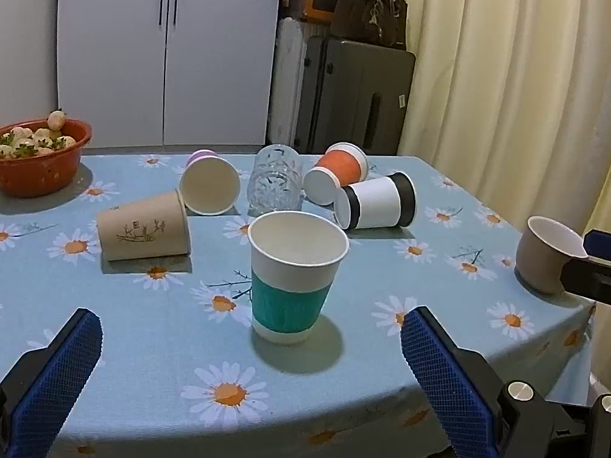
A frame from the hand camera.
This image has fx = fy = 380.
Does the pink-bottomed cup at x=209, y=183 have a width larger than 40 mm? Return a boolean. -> true
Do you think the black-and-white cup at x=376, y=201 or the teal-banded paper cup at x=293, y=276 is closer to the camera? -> The teal-banded paper cup is closest.
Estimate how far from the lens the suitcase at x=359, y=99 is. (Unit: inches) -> About 52.0 in from the camera.
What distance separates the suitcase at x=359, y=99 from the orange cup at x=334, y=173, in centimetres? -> Roughly 93.4 cm.
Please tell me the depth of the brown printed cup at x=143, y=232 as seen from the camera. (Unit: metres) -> It's roughly 0.346 m from the lens.
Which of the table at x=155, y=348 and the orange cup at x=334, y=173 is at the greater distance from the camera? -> I'd go with the orange cup.
